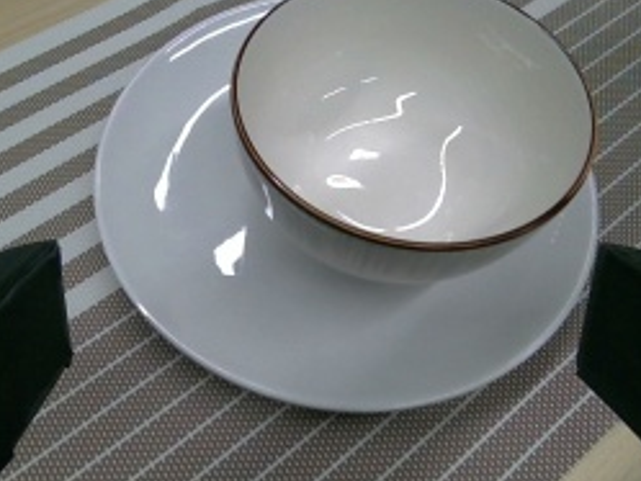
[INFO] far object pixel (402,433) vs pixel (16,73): Pixel (16,73)
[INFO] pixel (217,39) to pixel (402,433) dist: 19.1 centimeters
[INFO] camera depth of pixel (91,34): 27.7 centimeters
